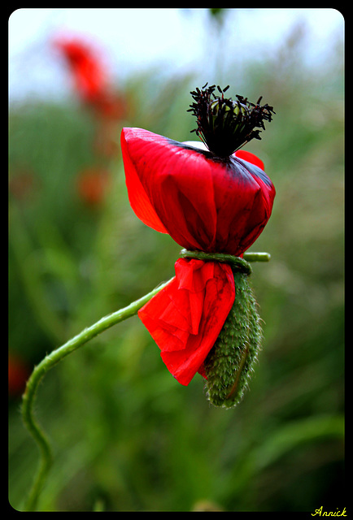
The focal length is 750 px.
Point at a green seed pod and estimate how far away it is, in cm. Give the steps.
Pixel: (235, 348)
Edge pixels: (222, 406), (246, 273)
Size in the image = √((246 - 222)² + (406 - 273)²) = 135 px
Actual size ≈ 1.9 cm
Distance from the camera = focal length · actual size / size in the image = 750 · 1.9 / 135 = 10.6 cm
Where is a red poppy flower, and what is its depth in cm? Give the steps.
Pixel: (199, 222)
Edge pixels: (182, 383), (211, 88)
Size in the image = √((211 - 182)² + (383 - 88)²) = 296 px
Actual size ≈ 4.1 cm
Distance from the camera = focal length · actual size / size in the image = 750 · 4.1 / 296 = 10.4 cm
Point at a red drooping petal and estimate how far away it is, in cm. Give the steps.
Pixel: (196, 193)
Edge pixels: (123, 156), (263, 226)
Size in the image = √((263 - 123)² + (226 - 156)²) = 157 px
Actual size ≈ 2.2 cm
Distance from the camera = focal length · actual size / size in the image = 750 · 2.2 / 157 = 10.5 cm
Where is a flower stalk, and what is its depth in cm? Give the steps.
Pixel: (77, 344)
Edge pixels: (23, 508), (207, 254)
Size in the image = √((207 - 23)² + (508 - 254)²) = 314 px
Actual size ≈ 4.5 cm
Distance from the camera = focal length · actual size / size in the image = 750 · 4.5 / 314 = 10.7 cm
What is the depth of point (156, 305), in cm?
10.4
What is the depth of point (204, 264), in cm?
10.6
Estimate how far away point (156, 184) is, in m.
0.102
